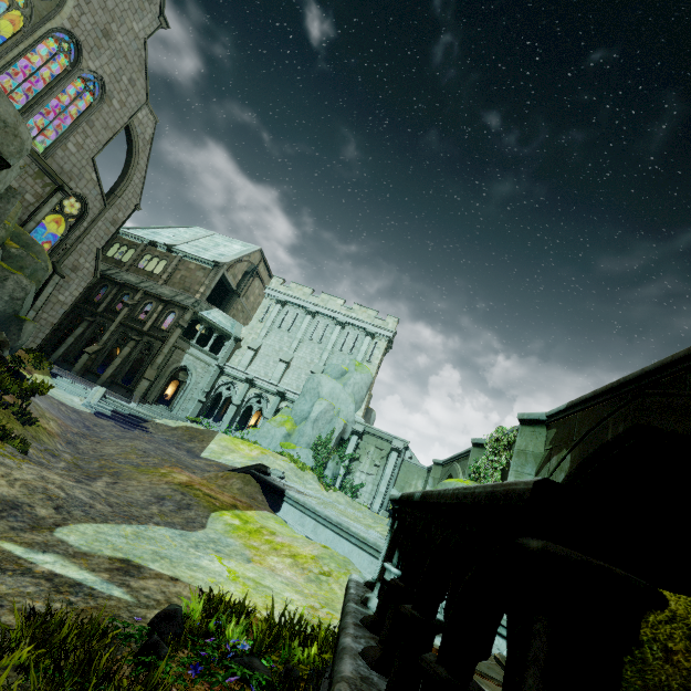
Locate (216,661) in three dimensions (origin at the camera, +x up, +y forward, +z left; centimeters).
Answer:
(-287, 322, 117)

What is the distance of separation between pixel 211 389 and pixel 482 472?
2569 cm

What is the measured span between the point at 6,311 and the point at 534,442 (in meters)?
25.3

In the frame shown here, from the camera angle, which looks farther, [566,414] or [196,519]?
[566,414]

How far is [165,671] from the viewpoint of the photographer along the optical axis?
278 centimetres

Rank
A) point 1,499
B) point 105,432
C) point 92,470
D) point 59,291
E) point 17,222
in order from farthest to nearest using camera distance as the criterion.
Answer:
point 59,291 → point 17,222 → point 105,432 → point 92,470 → point 1,499

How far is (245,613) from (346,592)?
1942mm

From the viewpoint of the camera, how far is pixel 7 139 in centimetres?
860

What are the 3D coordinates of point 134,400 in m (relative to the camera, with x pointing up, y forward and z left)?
(-4.30, 27.48, 16.40)

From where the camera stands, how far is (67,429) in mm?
13406

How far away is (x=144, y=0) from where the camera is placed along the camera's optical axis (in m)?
24.1

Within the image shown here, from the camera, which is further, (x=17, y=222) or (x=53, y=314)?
(x=53, y=314)

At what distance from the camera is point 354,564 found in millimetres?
8758

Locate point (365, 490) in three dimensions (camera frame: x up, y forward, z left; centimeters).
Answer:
(-1157, 2829, -159)

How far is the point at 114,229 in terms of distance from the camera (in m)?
27.8

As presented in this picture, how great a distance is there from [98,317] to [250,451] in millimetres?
20194

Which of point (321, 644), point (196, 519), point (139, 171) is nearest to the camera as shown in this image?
point (321, 644)

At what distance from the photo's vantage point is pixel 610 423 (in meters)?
7.17

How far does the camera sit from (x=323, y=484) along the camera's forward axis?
1049 inches

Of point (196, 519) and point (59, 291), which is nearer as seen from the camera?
point (196, 519)

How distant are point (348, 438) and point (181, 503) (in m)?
21.4

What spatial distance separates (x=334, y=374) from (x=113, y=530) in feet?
84.6

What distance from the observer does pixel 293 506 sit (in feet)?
37.6
